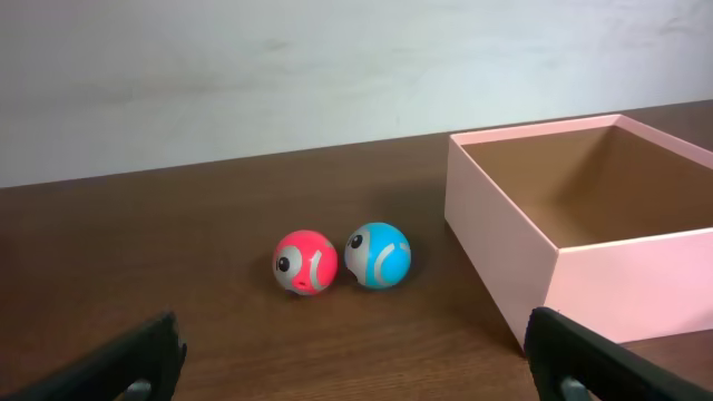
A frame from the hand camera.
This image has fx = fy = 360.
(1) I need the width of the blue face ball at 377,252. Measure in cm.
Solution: 5.7 centimeters.
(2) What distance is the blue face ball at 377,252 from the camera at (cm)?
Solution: 30.2 centimeters.
